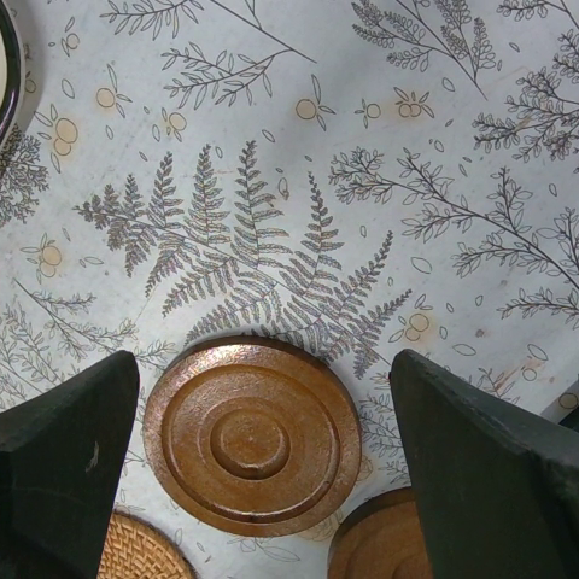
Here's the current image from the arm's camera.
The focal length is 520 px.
Operator: Give your best guess for how wide the brown wooden coaster seen at (252, 431) is. Round it.
Robot: About 11cm
Operator: From this vantage point, how far off is the woven coaster seen at (142, 555)? Round it.
Robot: About 30cm
Operator: Please report the distance between the lens and the brown wooden coaster seen at (252, 431). Round it.
Robot: About 26cm
